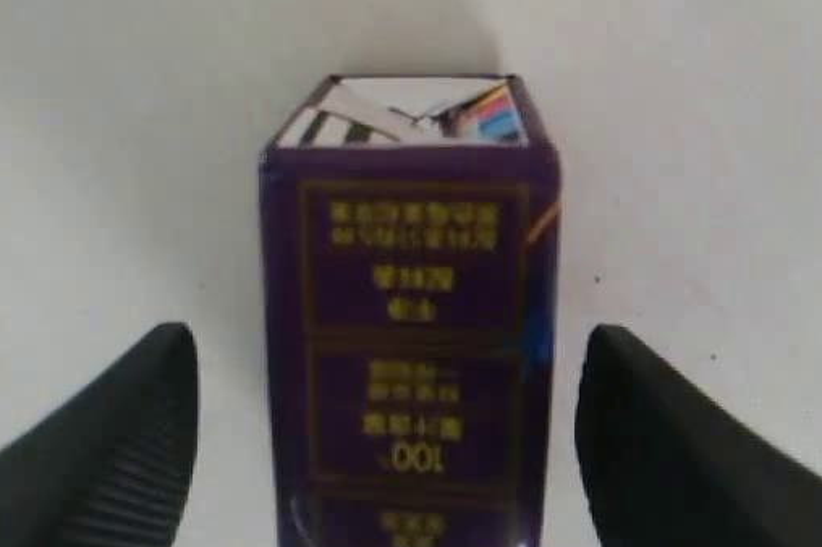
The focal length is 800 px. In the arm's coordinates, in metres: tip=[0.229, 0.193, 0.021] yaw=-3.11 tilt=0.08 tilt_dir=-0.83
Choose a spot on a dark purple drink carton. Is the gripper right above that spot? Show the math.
Dark purple drink carton: pixel (415, 350)
Going straight down, the gripper lands at: (393, 380)
Offset right in the image ≈ 0.004 m
Offset up in the image ≈ 0.019 m
Image right, in the arm's axes = (cos(yaw), sin(yaw)) = (cos(-3.11), sin(-3.11)) = (-1.000, -0.032)
Image up, in the arm's axes = (-sin(yaw), cos(yaw)) = (0.032, -1.000)
Move = offset right · image right + offset up · image up = 0.004 · (-1.000, -0.032) + 0.019 · (0.032, -1.000) = (-0.003, -0.019) m
Target = tip + move = (0.229, 0.193) + (-0.003, -0.019) = (0.226, 0.174) m
Distance to move = √((-0.003)² + (-0.019)²) = 0.019 m
Lined up (within 0.02 m)? 0.019 < 0.02, so yes
